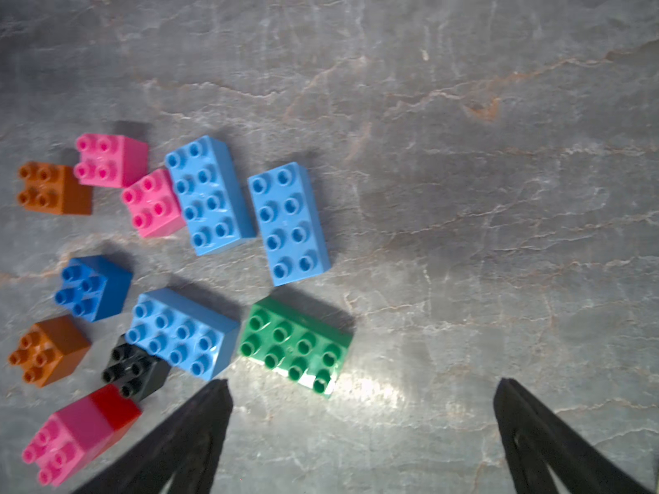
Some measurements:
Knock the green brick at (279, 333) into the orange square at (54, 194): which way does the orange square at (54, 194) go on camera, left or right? left
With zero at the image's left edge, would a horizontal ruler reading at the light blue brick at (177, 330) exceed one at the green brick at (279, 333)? no
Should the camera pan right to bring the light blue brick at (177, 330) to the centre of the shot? no
